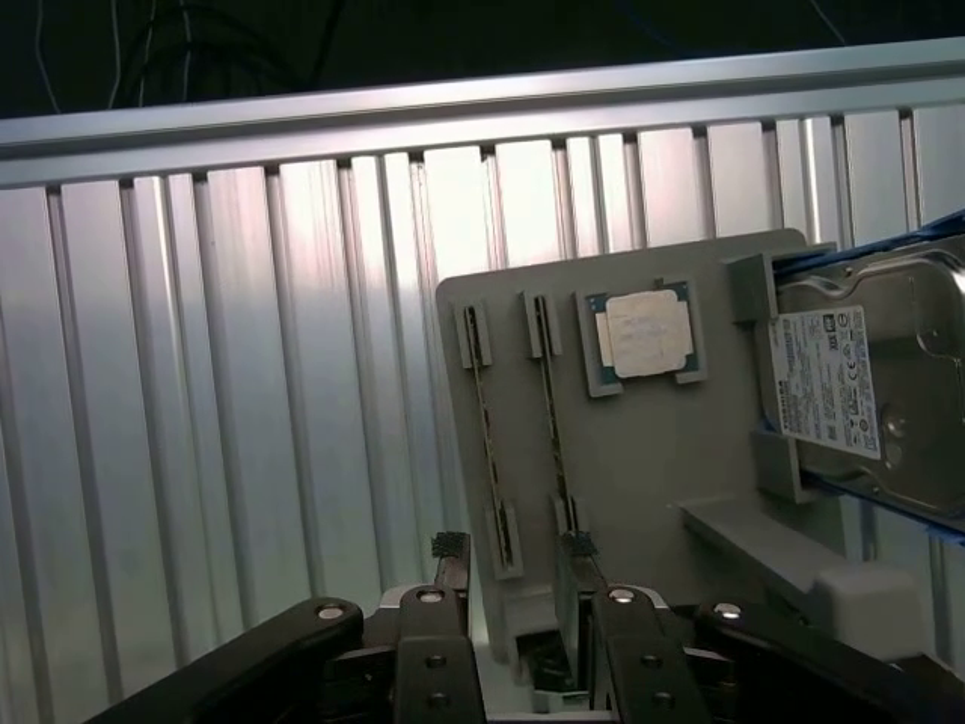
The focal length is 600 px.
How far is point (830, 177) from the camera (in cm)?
33.4
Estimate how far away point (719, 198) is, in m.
0.332
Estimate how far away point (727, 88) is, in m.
0.332
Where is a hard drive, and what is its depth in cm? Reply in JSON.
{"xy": [879, 317], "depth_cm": 22.1}
